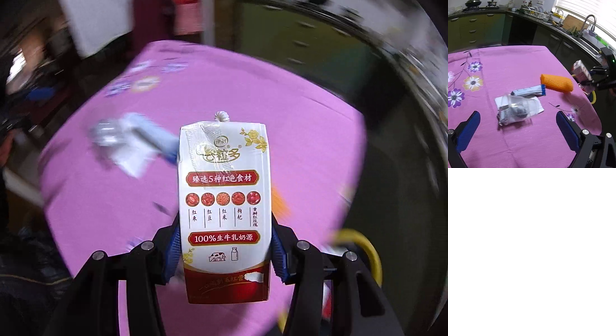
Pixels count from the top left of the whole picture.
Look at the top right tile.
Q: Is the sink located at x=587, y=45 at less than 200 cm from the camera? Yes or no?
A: yes
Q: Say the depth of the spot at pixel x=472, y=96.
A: From the viewpoint of this photo, the spot at pixel x=472, y=96 is 25.0 cm away.
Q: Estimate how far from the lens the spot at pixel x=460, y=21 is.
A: The spot at pixel x=460, y=21 sits 97.2 cm from the camera.
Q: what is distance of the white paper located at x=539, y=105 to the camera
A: In camera coordinates, the white paper located at x=539, y=105 has a depth of 30.0 cm.
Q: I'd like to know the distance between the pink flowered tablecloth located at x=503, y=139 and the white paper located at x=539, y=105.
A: The straight-line distance between the pink flowered tablecloth located at x=503, y=139 and the white paper located at x=539, y=105 is 15.1 cm.
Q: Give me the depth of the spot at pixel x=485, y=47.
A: Along the camera's viewing axis, the spot at pixel x=485, y=47 is 170.7 cm out.
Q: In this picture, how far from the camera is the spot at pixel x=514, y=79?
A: The spot at pixel x=514, y=79 is at a depth of 34.8 cm.
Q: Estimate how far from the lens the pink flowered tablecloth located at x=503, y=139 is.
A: From where the picture was taken, the pink flowered tablecloth located at x=503, y=139 is about 20.3 cm away.
